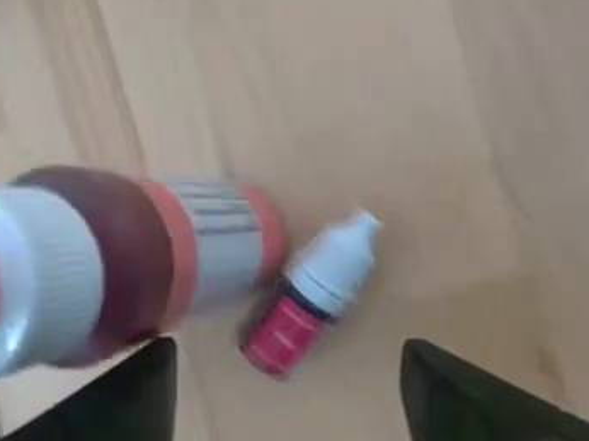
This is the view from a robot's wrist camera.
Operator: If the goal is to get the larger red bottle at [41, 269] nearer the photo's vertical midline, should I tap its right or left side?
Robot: left
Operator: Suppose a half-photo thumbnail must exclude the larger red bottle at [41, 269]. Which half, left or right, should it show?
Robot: right
